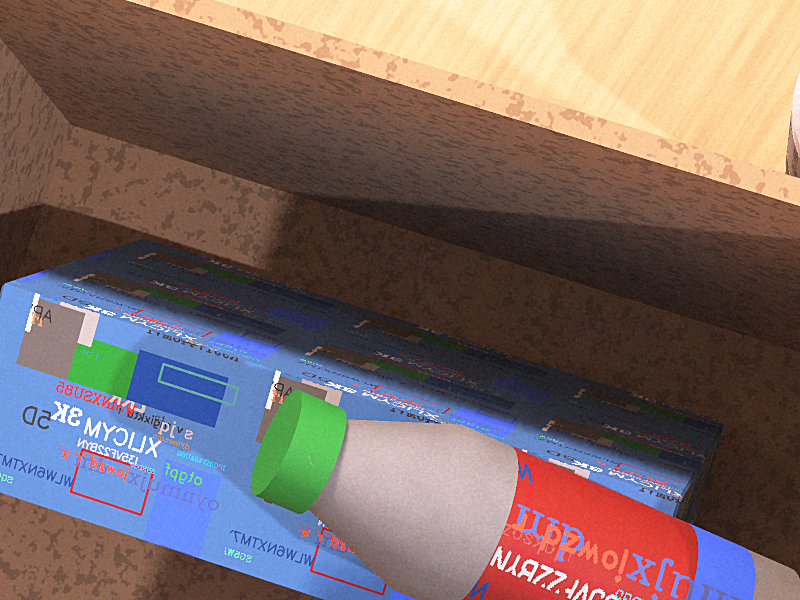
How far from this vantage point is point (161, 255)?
103.1 centimetres

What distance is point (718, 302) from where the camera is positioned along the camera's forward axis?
100.6 centimetres

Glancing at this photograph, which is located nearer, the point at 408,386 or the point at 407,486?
the point at 407,486

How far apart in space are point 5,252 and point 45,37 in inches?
4.81

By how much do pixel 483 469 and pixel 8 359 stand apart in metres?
0.147

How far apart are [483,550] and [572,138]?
0.109m

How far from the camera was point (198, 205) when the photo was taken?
1072 millimetres

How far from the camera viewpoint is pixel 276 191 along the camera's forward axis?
1070mm

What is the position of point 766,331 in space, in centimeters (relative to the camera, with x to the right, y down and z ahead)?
(11.6, 1.0, 102.8)

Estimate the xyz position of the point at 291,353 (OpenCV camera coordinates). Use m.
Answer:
(-0.031, 0.015, 0.927)

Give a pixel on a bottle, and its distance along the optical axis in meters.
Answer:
(490, 517), 0.844 meters

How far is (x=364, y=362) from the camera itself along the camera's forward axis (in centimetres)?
94.7

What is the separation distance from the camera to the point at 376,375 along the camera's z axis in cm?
93.2

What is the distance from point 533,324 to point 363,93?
0.646 feet

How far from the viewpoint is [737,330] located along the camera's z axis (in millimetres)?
1043

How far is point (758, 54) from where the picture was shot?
1.067m

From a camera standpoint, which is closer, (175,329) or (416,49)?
(175,329)

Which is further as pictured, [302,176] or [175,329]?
[302,176]
